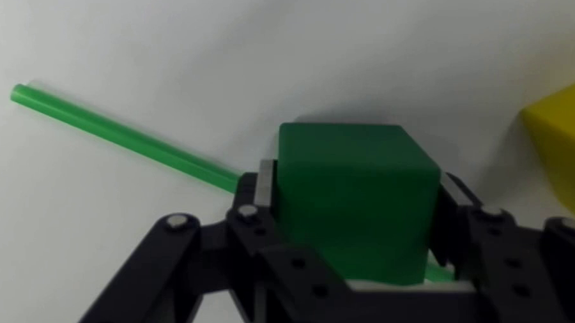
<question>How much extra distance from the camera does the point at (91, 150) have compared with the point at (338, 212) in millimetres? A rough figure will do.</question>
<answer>38</answer>
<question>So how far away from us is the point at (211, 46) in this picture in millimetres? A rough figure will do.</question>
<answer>170</answer>
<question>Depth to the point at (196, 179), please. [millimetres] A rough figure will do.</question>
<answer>195</answer>
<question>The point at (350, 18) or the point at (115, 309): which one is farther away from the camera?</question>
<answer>point at (350, 18)</answer>
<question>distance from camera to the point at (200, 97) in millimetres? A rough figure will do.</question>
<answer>179</answer>
